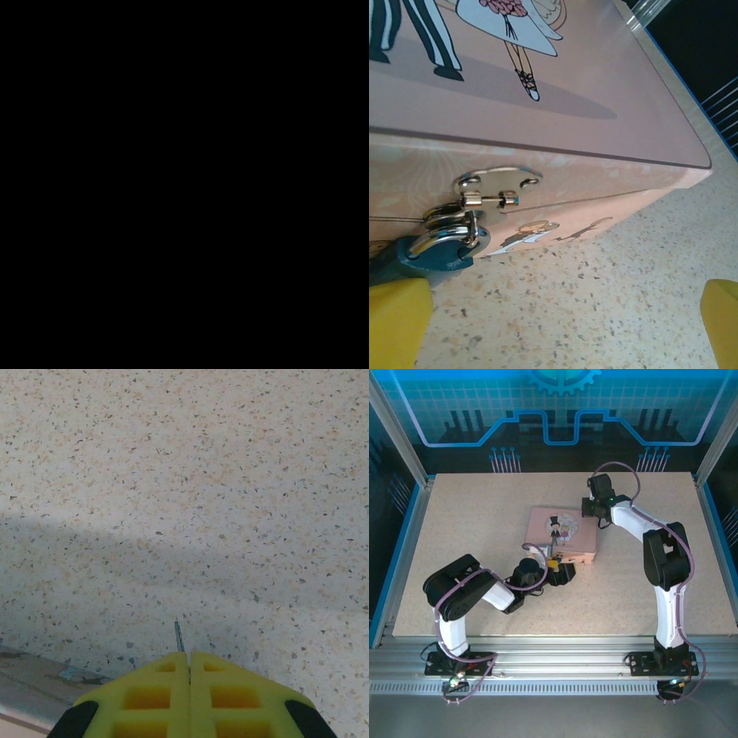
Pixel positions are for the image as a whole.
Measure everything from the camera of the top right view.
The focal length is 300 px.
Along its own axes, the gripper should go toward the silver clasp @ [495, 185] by 2 cm to the left and 4 cm up.
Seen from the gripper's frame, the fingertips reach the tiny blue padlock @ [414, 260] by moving 4 cm to the left, 2 cm up and 1 cm back.
